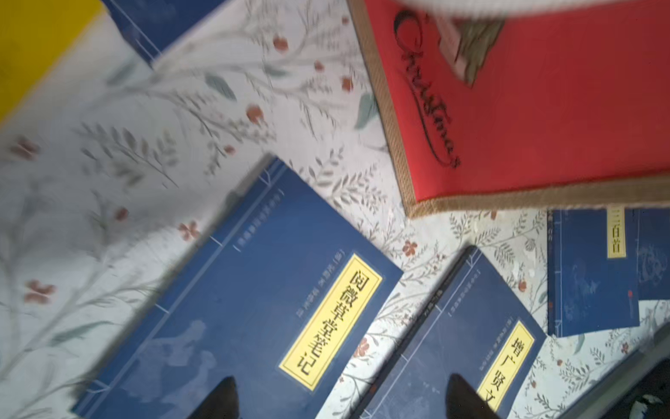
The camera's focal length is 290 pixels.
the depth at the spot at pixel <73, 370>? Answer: 16.8 centimetres
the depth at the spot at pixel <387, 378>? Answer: 22.6 centimetres
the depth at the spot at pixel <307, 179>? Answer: 22.2 centimetres
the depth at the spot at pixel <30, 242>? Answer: 16.4 centimetres
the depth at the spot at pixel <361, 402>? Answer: 22.8 centimetres
